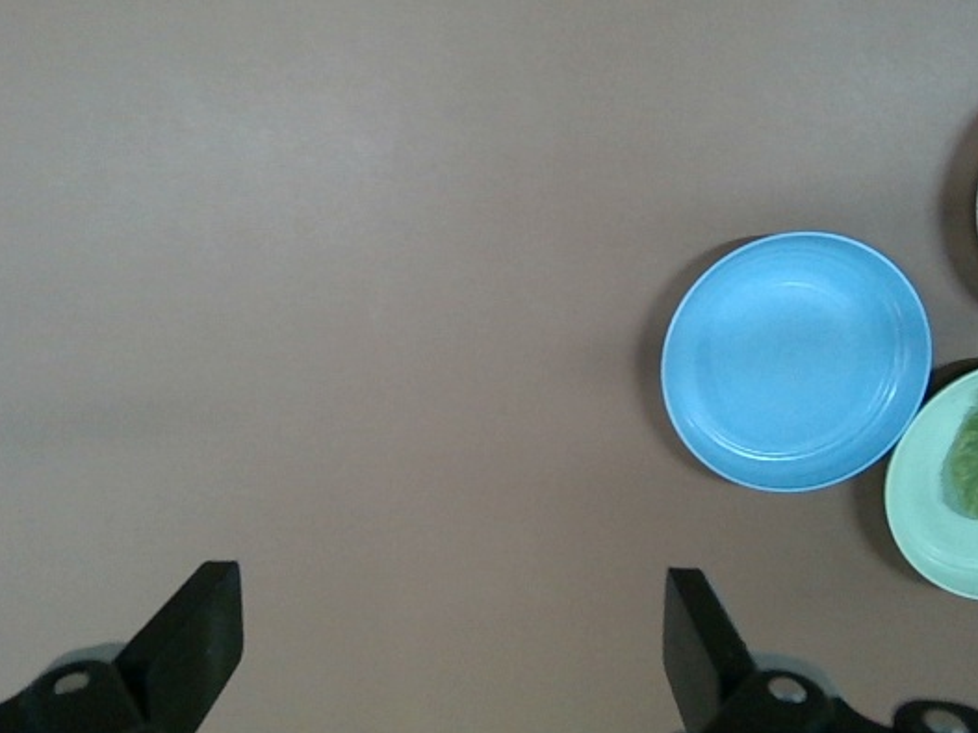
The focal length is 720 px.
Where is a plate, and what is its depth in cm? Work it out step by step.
Position in the image: (797, 349)
Edges: (661, 361), (930, 361)
Size in pixels = 930 - 661 = 269 px
True size ≈ 19.8 cm
Depth = focal length * true size / size in pixels = 720 * 19.8 / 269 = 53.0 cm
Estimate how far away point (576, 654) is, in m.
0.61
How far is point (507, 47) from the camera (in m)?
0.52
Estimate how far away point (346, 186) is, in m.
0.54
